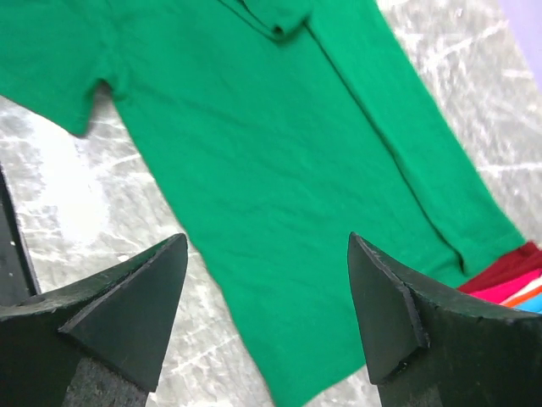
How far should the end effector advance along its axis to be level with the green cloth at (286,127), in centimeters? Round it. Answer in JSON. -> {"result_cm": 23}
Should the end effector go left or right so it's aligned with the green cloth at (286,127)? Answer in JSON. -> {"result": "right"}
